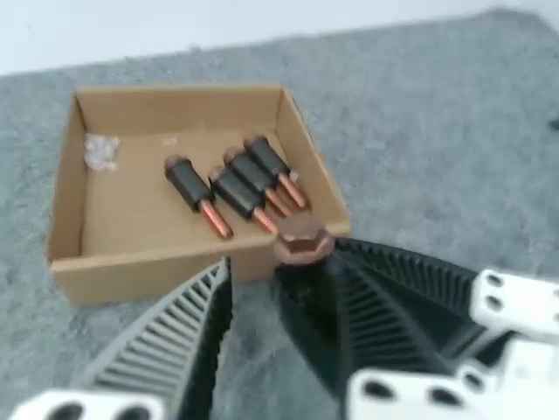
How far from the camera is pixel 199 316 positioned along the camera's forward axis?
0.10m

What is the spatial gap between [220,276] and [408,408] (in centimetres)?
6.1

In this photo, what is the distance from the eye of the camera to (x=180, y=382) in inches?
3.08

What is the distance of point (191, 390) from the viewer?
8.0 cm

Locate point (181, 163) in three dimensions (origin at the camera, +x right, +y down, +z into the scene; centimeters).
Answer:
(-6.0, -2.8, 25.7)

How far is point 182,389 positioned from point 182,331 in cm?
1.5

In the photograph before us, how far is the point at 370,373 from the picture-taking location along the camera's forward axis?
72 millimetres

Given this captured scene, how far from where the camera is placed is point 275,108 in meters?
0.31

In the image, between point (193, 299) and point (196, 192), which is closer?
point (193, 299)

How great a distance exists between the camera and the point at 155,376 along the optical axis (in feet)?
0.26

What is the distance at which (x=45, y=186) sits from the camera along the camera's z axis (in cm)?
26.3

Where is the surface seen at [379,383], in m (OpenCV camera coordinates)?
(0.018, 0.031, 0.070)

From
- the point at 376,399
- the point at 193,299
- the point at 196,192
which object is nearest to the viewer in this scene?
the point at 376,399

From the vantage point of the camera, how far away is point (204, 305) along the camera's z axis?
0.327 feet

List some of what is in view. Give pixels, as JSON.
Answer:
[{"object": "bolt", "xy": [301, 241]}]

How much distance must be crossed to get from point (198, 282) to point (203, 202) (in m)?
0.14

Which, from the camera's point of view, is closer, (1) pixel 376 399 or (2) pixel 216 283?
(1) pixel 376 399
